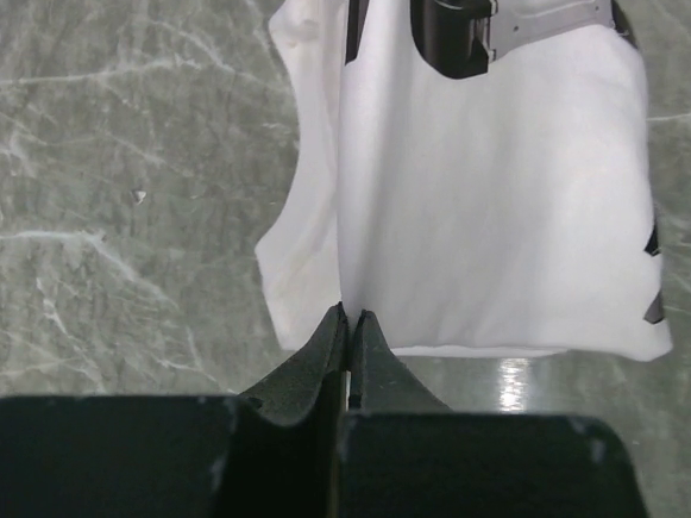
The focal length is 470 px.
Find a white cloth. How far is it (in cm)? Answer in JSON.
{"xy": [483, 206], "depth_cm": 19.4}
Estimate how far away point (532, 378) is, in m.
0.288
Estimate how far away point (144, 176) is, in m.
0.309
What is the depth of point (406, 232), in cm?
16.7
